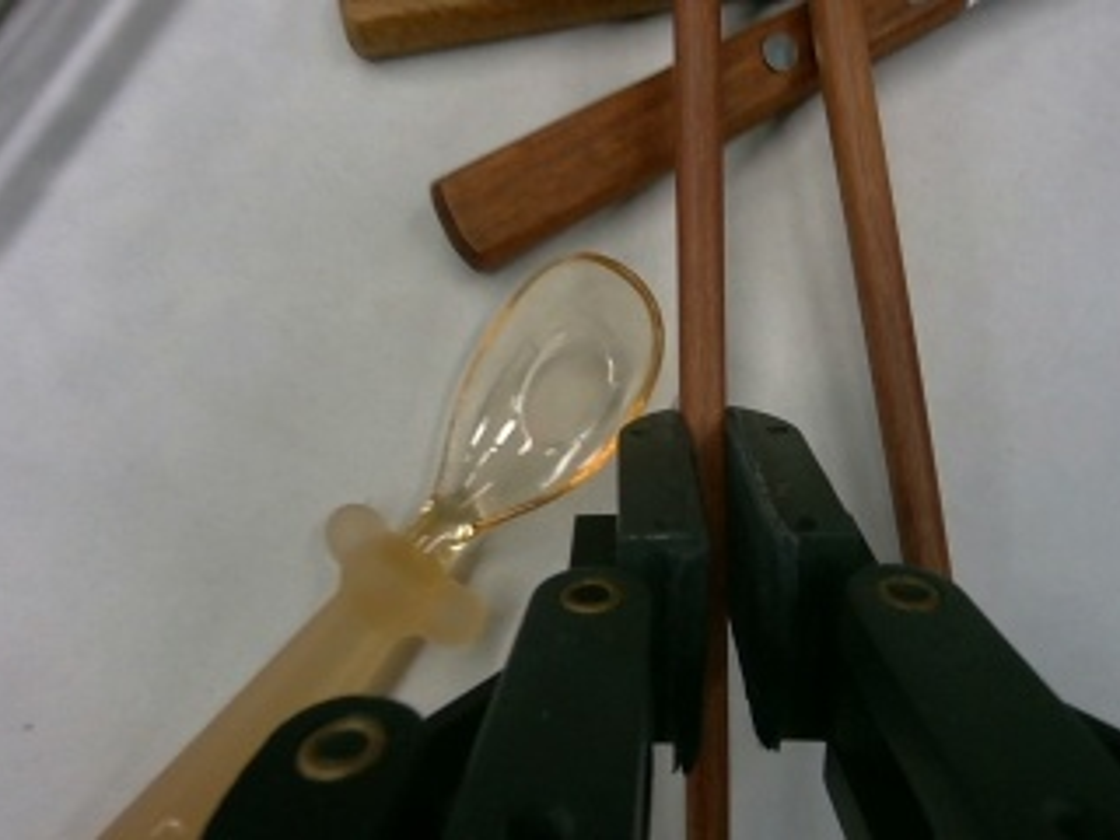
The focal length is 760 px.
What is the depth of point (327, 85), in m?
0.136
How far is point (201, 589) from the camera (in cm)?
11.6
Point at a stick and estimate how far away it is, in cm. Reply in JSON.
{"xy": [848, 96], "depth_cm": 10.5}
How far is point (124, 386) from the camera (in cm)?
12.3
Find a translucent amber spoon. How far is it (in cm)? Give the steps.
Pixel: (561, 376)
Edges: (330, 525), (477, 633)
Apparent span = sqrt((477 - 330)**2 + (633 - 525)**2) = 182 px
True span ~ 2.8 cm
Depth = focal length * true span / apparent span = 760 * 2.8 / 182 = 11.7 cm
